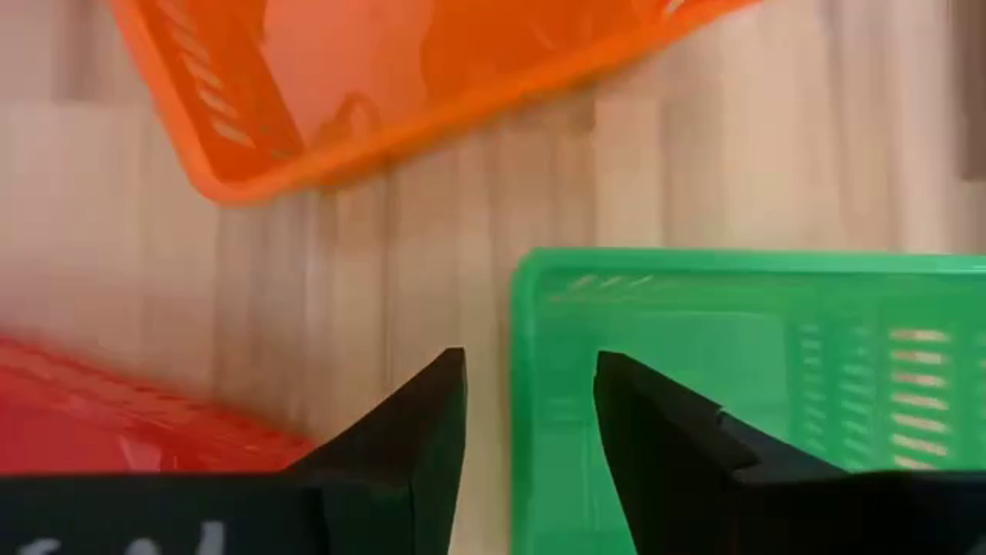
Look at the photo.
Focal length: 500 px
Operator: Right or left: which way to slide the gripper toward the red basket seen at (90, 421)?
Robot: Left, I think.
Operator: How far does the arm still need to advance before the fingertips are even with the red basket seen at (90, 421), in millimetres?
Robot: Around 14 millimetres forward.
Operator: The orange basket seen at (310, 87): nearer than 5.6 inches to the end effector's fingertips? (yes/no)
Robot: Yes.
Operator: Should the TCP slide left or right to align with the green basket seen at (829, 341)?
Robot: That's right.
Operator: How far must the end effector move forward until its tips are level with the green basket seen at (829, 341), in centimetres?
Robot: That'd be 2.9 centimetres.
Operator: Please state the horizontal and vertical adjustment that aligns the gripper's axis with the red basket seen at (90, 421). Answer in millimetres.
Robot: You'd move 117 millimetres left and 25 millimetres down.
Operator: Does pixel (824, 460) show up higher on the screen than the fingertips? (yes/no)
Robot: No.
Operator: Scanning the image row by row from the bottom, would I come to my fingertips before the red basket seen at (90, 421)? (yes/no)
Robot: No.
